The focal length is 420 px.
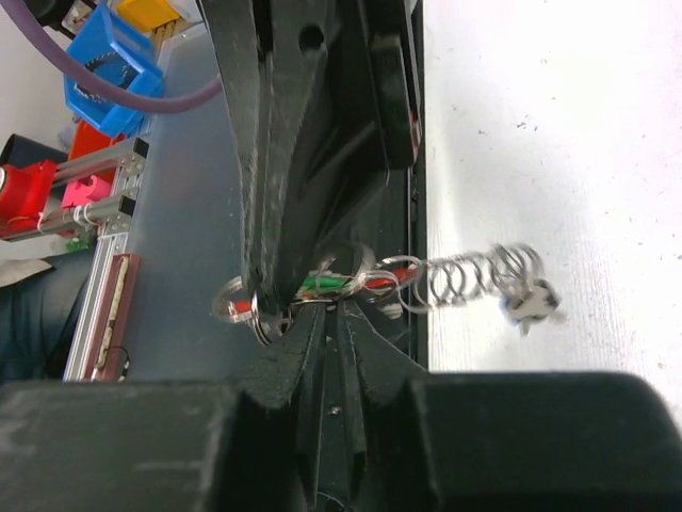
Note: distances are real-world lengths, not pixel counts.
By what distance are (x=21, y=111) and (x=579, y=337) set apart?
8.837 feet

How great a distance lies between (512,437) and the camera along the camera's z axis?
0.031 metres

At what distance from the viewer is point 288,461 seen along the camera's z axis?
0.060 meters

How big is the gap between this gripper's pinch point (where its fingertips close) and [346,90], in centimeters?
7.9

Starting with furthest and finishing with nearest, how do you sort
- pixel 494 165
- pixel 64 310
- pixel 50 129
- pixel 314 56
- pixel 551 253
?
pixel 50 129
pixel 64 310
pixel 494 165
pixel 551 253
pixel 314 56

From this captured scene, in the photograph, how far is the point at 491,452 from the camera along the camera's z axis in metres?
0.030

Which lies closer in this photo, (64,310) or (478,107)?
(478,107)

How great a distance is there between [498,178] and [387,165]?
1.053ft

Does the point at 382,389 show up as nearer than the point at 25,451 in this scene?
No

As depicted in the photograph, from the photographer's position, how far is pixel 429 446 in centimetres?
3.7

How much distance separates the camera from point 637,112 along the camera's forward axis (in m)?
0.405

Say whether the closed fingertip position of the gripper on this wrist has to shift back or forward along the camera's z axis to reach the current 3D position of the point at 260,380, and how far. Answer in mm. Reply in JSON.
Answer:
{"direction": "back", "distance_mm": 72}

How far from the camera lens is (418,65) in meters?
0.553

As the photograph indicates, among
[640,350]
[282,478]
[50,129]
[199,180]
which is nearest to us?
[282,478]

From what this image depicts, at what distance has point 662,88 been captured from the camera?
0.402 metres

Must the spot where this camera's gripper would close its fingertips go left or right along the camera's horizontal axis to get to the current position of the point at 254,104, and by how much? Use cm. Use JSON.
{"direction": "left", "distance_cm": 2.4}

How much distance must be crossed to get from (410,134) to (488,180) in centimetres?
32.2

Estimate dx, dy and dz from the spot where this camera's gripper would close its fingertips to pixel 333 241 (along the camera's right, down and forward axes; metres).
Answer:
(0.001, -0.023, 0.005)

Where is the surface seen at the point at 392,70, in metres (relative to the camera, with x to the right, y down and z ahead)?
(0.019, -0.066, 0.150)

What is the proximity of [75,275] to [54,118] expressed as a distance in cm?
198.7

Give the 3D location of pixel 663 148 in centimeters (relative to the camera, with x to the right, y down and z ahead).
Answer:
(30.1, -9.8, 38.5)

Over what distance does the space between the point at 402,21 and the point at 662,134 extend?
37.0 centimetres

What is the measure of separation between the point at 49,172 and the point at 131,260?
1.290 ft

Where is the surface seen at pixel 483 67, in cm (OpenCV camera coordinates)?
(17.5, -22.6, 50.5)

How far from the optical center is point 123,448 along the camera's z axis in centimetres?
3.0

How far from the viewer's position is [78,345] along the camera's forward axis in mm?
694

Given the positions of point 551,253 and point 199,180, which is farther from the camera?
point 199,180
